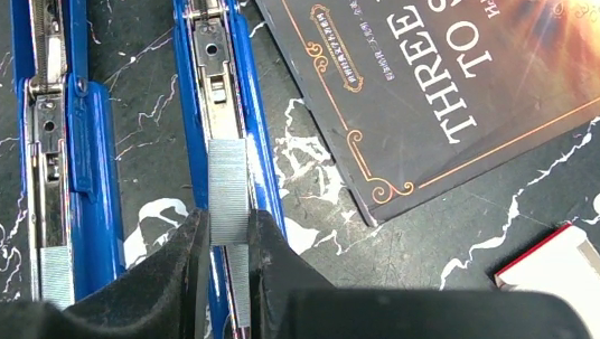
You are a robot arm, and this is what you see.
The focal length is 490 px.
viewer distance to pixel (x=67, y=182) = 17.0 centimeters
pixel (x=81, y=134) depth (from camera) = 18.0 centimeters
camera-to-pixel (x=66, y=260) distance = 16.8 centimeters
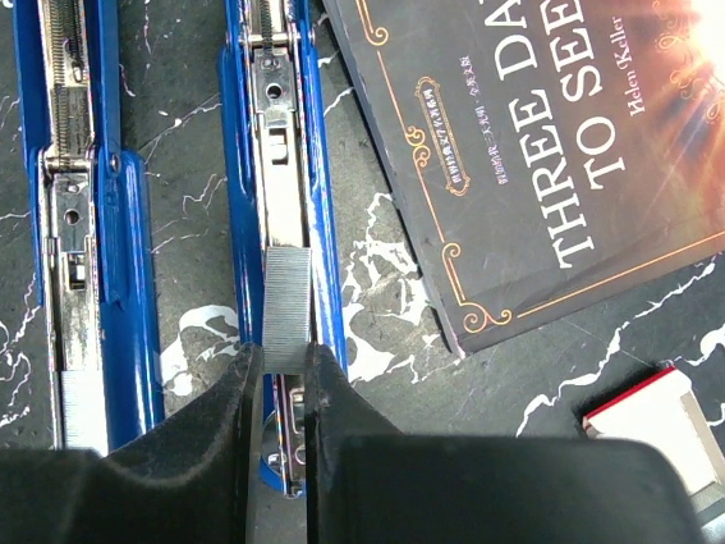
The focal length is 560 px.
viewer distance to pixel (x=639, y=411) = 20.6 centimeters
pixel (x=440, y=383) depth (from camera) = 20.1 centimeters
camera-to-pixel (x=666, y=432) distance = 21.0 centimeters
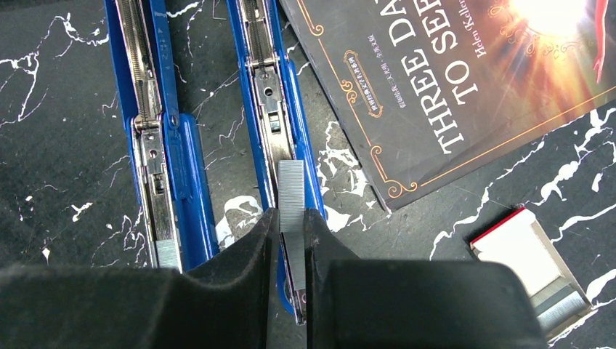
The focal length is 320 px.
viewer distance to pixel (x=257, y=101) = 15.8 centimeters
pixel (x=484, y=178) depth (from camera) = 18.8 centimeters
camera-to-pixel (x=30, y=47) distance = 18.0 centimeters
